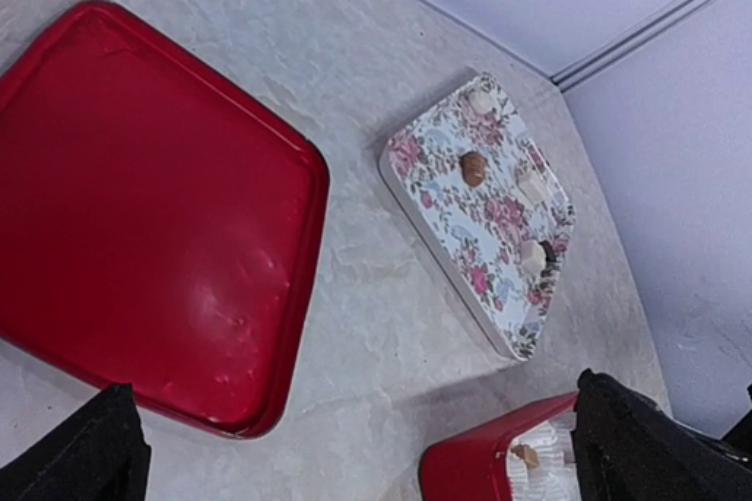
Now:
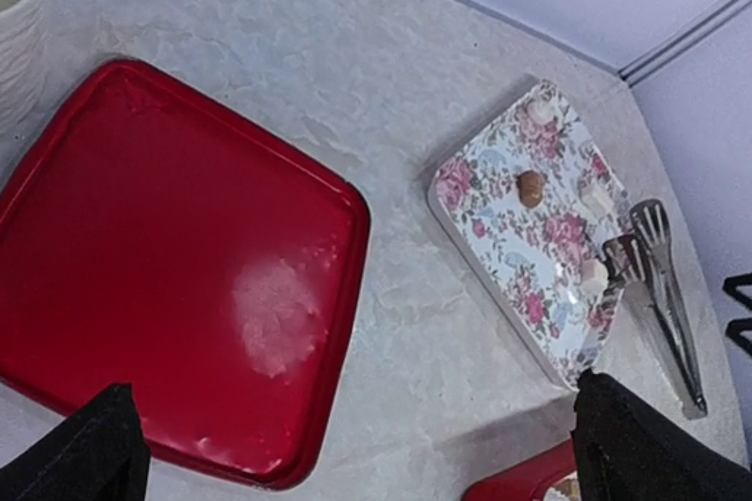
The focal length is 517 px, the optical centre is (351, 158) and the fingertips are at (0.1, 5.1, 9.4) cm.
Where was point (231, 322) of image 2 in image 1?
[196, 266]
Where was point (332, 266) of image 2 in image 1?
[293, 220]
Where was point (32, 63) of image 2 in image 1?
out of view
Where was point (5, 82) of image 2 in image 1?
out of view
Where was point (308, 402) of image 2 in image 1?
[272, 352]
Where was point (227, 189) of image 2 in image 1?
[193, 136]
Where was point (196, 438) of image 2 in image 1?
[161, 383]
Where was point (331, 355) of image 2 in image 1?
[294, 307]
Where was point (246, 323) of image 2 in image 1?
[210, 269]
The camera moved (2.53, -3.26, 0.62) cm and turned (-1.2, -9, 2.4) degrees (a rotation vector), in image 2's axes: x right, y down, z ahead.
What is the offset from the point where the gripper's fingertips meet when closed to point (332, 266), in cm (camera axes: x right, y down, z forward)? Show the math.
In image 1: (293, 220)
Lens distortion: small
With the camera's turn undone = (293, 220) rotated by (1.2, 9, -2.4) degrees = (377, 209)
Shift in y = 209 − 266 = -57 px
Pixels from centre = 209 − 158 = 51 px
Depth = (focal length × move down − pixels from centre × move ahead) / shift = (517 × (-3.26) − 51 × 0.62) / (-57) = (-1685.42 − 31.62) / (-57) = -1717.04 / (-57) = 30.1 cm
Right of the camera = (x − centre x) × depth / focal length = (332 − 351) × 30.1 / 517 = -1.1 cm
Down from the camera = (y − centre y) × depth / focal length = (266 − 158) × 30.1 / 517 = 6.3 cm
From the fingertips = (right, down, depth) − fingertips = (-1.1, 6.3, 30.1) − (0.1, 5.1, 9.4) = (-1.2, 1.2, 20.7) cm
Between the fingers? no
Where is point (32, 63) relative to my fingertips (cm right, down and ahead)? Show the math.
In image 1: out of view, so can't triangulate
Depth ≈ 20.2 cm
Right of the camera ≈ -14.5 cm
Down from the camera ≈ -4.3 cm
From the fingertips = (right, down, depth) − fingertips = (-14.5, -4.3, 20.2) − (0.1, 5.1, 9.4) = (-14.6, -9.4, 10.8) cm
Between the fingers? no
